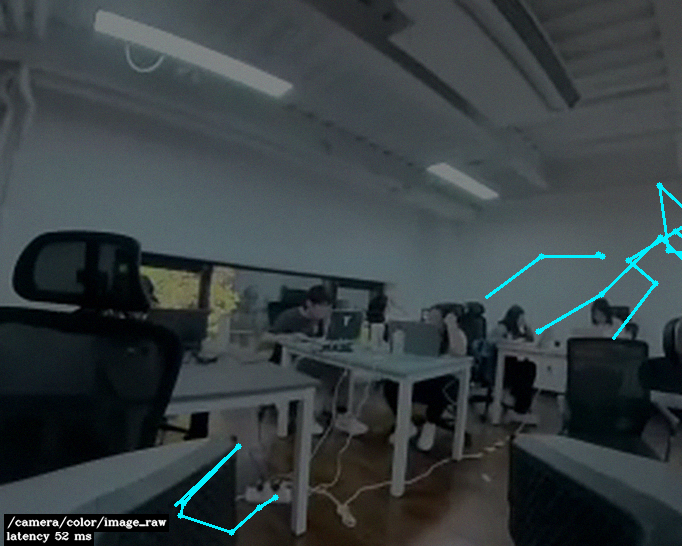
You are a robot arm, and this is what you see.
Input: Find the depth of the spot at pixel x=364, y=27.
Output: 1.92 metres
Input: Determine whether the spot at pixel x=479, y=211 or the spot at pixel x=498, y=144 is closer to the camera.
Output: the spot at pixel x=498, y=144
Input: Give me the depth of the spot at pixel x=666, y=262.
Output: 2.98 metres
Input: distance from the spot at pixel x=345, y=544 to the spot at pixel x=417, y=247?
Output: 4.39 metres
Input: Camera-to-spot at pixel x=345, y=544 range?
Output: 1.37 metres
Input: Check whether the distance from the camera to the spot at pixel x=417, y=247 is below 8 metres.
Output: yes
